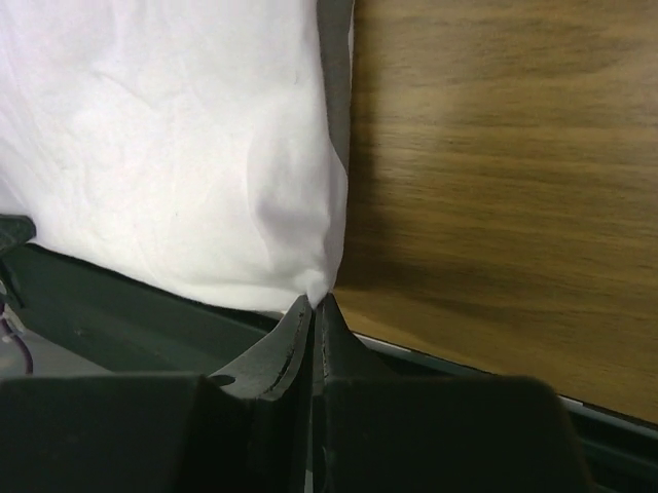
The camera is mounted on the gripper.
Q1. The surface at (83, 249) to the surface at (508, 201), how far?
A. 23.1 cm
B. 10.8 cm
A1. A.

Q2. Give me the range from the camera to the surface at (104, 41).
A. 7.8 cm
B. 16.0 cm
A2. B.

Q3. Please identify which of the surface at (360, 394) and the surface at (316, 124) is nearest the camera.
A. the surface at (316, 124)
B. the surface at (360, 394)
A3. B.

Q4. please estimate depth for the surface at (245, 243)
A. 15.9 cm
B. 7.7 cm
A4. A.

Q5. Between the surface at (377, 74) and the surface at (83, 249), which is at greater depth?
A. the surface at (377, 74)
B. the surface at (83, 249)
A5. B.

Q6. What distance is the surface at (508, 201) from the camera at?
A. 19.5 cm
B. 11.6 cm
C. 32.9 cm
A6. B.

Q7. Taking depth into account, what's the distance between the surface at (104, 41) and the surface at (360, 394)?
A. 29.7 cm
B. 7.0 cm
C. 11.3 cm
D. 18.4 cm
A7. D.

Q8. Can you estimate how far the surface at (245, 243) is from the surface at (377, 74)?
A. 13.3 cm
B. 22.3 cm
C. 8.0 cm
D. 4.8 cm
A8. C.

